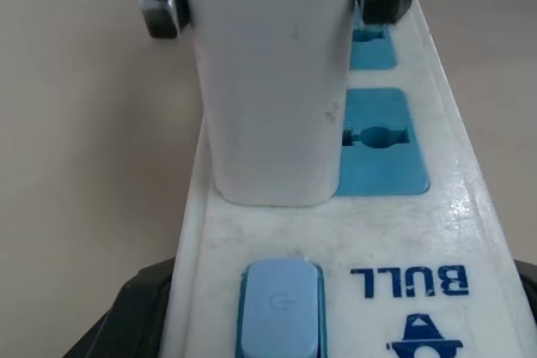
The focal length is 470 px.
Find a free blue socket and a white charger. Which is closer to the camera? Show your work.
Free blue socket: pixel (384, 144), depth ≈ 10.0 cm
White charger: pixel (263, 90), depth ≈ 6.7 cm
Depths: 6.7 < 10.0
Closer: white charger
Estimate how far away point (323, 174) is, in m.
0.081
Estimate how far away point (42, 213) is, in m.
0.119
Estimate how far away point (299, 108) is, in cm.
6.9
